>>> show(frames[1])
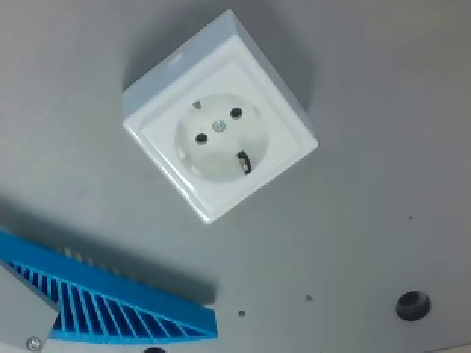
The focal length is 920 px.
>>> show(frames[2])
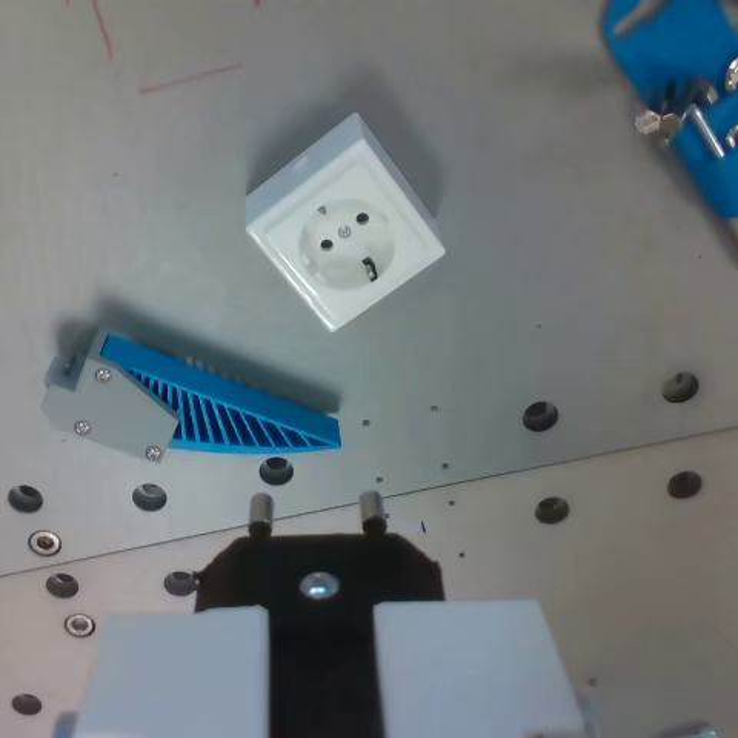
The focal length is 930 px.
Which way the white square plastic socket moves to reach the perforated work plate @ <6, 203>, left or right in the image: left.
